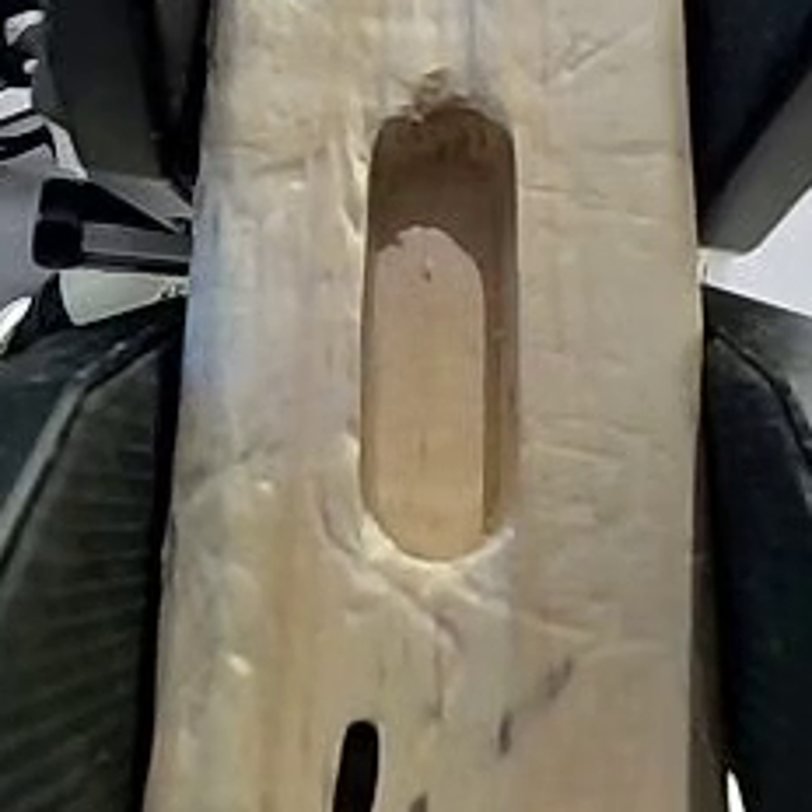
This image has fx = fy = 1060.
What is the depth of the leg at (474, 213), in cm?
8.3
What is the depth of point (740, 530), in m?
0.07
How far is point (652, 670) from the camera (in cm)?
7.3
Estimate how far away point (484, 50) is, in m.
0.09
